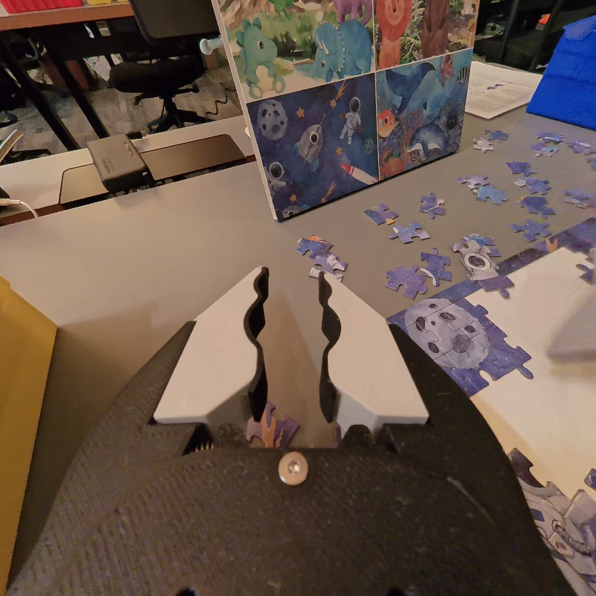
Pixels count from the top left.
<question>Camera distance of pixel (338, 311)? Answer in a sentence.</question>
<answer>It's roughly 10.1 centimetres from the lens.</answer>
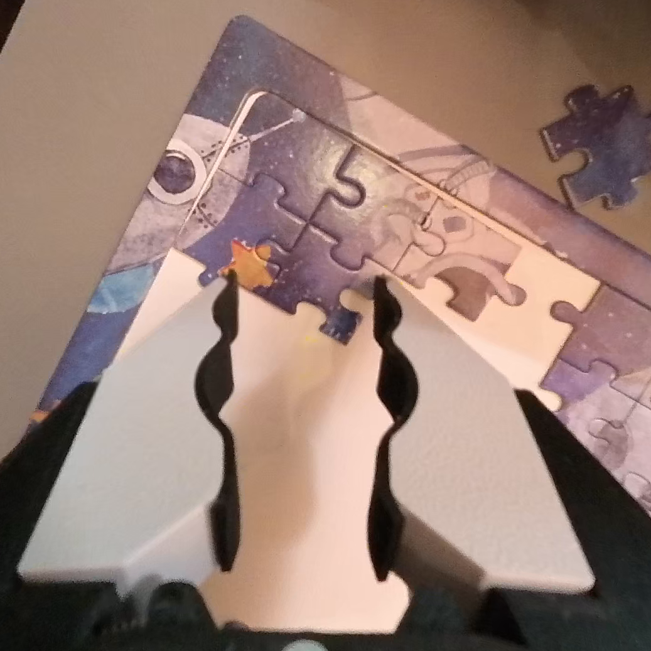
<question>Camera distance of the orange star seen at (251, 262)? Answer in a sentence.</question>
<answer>It's roughly 15.7 centimetres from the lens.</answer>
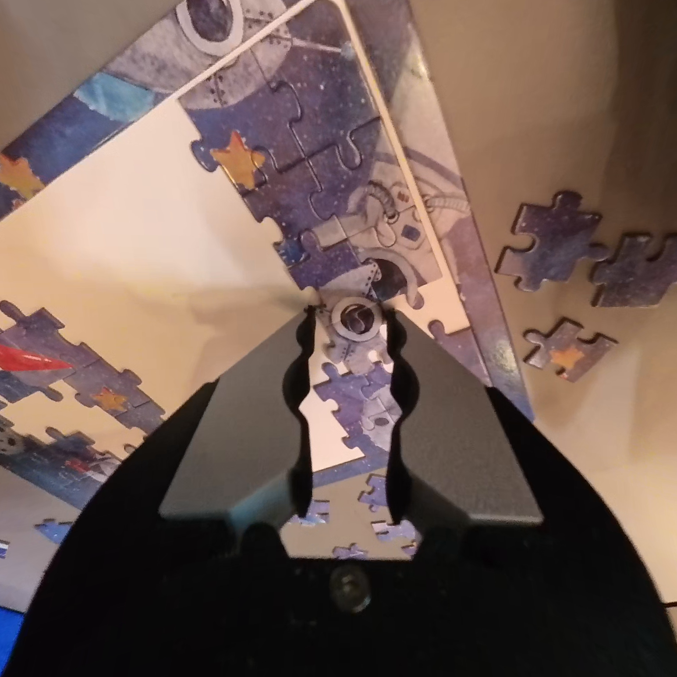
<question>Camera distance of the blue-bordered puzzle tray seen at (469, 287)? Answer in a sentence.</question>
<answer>It's roughly 14.6 centimetres from the lens.</answer>
